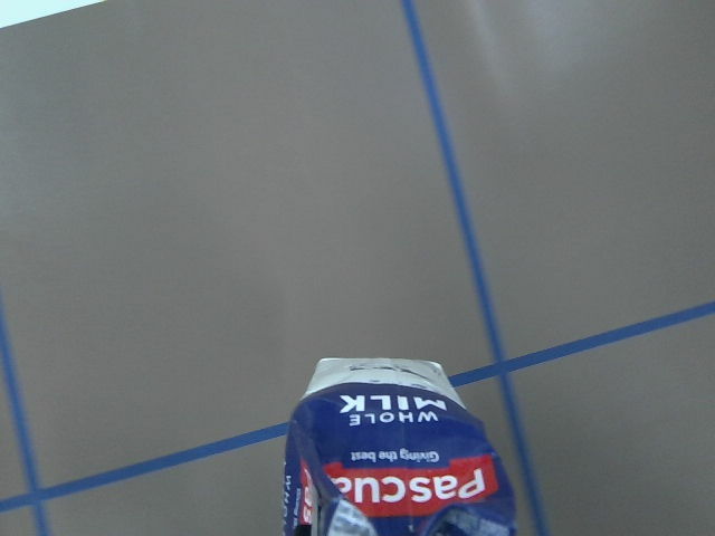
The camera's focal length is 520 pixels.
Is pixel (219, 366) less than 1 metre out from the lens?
Yes

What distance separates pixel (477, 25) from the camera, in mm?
Pixel (477, 25) sits about 456 millimetres away.

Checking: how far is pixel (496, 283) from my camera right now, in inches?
Somewhere near 17.6 inches.

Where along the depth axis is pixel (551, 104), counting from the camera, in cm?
Estimated at 45.5 centimetres.

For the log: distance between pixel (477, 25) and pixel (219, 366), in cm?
Best guess: 37.1 centimetres.

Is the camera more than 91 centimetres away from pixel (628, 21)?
No

